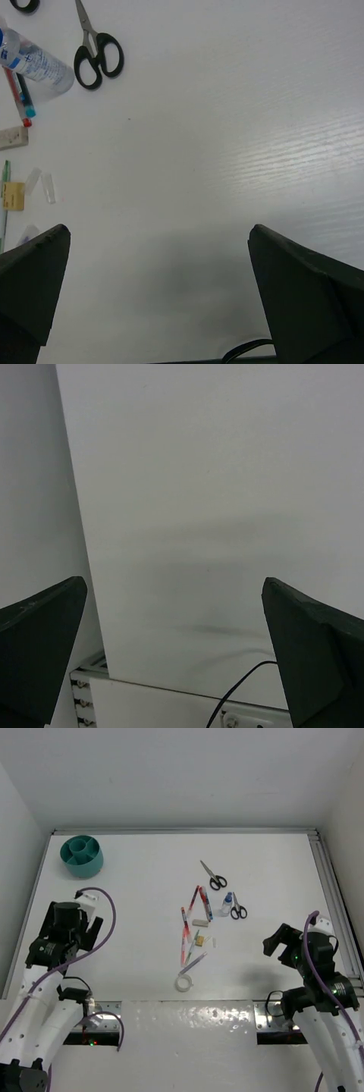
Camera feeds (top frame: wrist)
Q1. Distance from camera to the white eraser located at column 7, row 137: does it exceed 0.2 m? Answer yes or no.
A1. yes

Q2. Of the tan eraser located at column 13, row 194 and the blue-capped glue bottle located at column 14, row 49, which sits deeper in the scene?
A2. the tan eraser

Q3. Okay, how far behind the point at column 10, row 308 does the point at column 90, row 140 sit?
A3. 0.221 m

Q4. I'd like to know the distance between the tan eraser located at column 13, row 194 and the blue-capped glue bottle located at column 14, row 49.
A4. 0.157 m

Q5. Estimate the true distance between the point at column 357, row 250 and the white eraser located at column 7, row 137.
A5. 0.361 m

